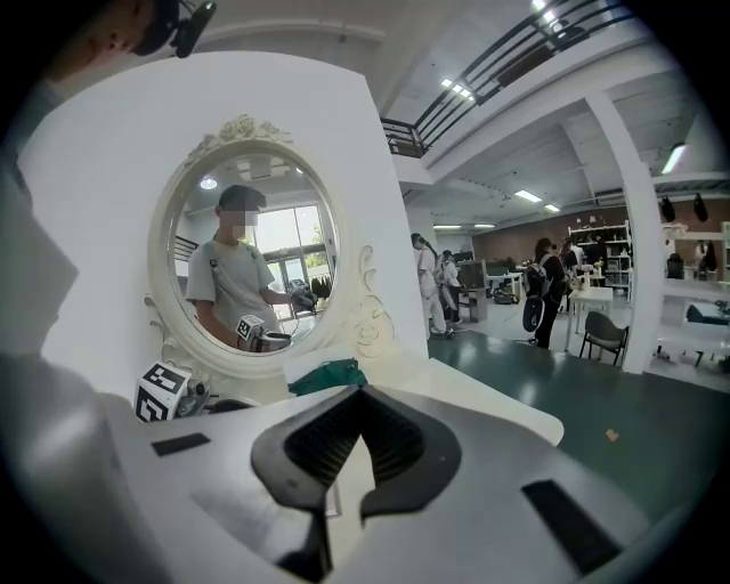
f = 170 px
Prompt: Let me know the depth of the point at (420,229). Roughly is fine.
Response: 3.66 m.

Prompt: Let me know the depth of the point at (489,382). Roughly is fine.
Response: 1.44 m.

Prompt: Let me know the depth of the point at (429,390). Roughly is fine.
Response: 0.40 m.

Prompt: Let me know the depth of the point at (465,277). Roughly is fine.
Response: 3.37 m.

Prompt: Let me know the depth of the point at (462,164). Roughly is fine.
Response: 1.76 m.

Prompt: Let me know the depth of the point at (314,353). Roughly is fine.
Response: 0.34 m.

